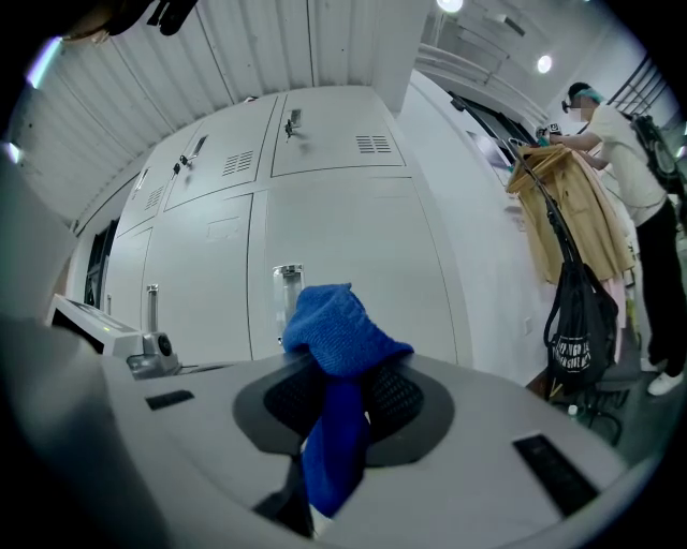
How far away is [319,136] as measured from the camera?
29.4cm

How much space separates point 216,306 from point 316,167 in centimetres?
29.0

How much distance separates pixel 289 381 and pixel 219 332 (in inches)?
8.48

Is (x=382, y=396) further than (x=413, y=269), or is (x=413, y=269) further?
(x=413, y=269)

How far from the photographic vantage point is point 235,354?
0.191 metres

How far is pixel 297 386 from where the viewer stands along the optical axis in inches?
2.62

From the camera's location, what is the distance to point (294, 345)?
0.277 ft

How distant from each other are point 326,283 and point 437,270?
16.8 centimetres

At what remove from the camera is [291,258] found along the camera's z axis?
0.227 meters

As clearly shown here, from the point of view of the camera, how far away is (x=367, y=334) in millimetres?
79

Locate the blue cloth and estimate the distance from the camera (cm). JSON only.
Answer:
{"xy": [334, 322], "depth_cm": 7.8}

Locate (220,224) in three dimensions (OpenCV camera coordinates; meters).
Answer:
(-0.218, -0.080, 0.238)

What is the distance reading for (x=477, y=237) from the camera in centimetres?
51.2

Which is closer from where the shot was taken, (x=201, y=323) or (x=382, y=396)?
(x=382, y=396)

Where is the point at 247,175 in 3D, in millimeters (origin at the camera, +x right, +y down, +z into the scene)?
(-192, -188, 265)

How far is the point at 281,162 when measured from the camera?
27.2 cm

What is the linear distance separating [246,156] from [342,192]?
0.246m

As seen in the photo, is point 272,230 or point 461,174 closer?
point 272,230
